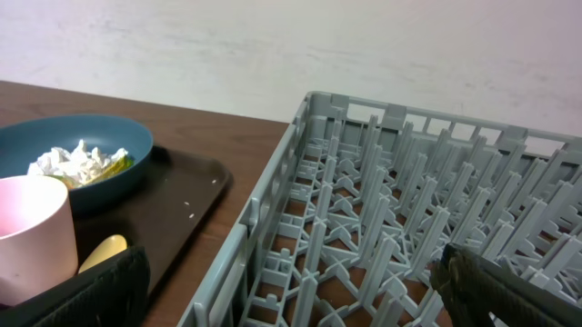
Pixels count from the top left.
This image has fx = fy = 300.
1. So, the grey rack at x=415, y=205 or the pink cup at x=39, y=262, which would you say is farther from the gripper's fingertips?
A. the pink cup B. the grey rack
B
2. Would moving the gripper left take it toward the yellow spoon at x=114, y=244?
A. No B. Yes
B
3. Say the robot moves its gripper 14 in forward in the direction it's pointing. Would the fingertips end up past where they'd be level with the yellow spoon at x=114, y=244?
A. Yes B. No
A
